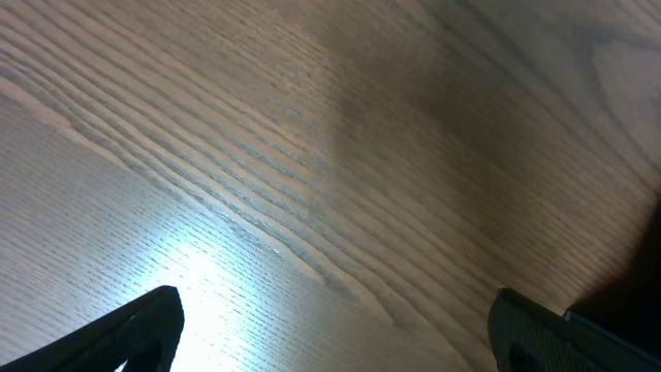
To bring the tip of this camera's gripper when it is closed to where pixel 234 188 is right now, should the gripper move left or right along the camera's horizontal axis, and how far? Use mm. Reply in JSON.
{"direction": "left", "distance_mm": 66}

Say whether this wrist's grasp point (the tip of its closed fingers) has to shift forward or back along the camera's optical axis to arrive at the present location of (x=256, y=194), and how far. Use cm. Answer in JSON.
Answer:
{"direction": "forward", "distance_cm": 13.8}

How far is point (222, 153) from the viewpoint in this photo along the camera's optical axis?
0.753 feet

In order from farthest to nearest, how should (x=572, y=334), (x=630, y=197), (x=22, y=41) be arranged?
(x=630, y=197)
(x=22, y=41)
(x=572, y=334)

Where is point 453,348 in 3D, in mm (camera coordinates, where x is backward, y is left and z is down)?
(-256, -93, 125)

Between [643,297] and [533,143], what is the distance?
0.16m

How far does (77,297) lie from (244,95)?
18.0 cm

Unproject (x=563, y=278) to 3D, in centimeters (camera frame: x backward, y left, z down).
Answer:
(-25.9, -18.0, 7.1)

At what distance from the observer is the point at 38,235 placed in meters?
0.22

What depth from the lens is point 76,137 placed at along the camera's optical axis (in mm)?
220

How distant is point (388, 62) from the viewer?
9.22 inches

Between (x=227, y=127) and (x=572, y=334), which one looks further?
(x=227, y=127)

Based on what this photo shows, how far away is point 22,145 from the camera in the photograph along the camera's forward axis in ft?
0.71

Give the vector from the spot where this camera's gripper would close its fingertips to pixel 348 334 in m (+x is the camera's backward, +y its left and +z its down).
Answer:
(-0.153, -0.013, 0.076)

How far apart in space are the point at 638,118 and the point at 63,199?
1.380ft

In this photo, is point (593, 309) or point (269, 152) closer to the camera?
point (269, 152)

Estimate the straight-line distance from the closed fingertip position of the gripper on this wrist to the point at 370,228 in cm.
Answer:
15.0

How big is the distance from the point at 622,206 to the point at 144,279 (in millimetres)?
361

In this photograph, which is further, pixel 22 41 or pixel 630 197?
pixel 630 197

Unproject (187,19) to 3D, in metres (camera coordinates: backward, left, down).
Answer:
(-0.220, 0.096, -0.111)

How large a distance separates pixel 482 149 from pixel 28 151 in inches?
12.26

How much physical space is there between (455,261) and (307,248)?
0.11 m

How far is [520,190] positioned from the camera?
0.821ft

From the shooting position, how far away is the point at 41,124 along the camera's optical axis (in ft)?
0.71

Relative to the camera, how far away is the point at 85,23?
215 mm

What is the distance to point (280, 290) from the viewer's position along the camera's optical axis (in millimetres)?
241

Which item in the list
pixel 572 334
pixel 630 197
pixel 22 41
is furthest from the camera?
pixel 630 197
